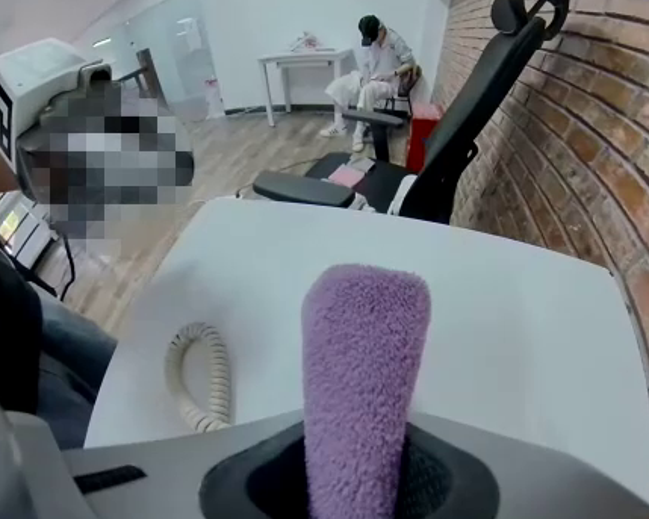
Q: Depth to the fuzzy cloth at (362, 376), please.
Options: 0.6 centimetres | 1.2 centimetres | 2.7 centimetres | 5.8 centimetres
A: 5.8 centimetres
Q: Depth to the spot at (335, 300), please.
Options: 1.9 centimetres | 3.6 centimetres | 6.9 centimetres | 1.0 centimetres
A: 6.9 centimetres
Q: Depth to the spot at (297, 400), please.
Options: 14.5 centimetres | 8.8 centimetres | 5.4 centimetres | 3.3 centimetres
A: 14.5 centimetres
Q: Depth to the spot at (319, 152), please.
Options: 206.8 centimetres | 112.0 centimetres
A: 206.8 centimetres
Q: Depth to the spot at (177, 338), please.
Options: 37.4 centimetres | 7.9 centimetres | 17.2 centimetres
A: 17.2 centimetres
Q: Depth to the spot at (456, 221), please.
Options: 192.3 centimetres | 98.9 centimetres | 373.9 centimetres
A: 98.9 centimetres
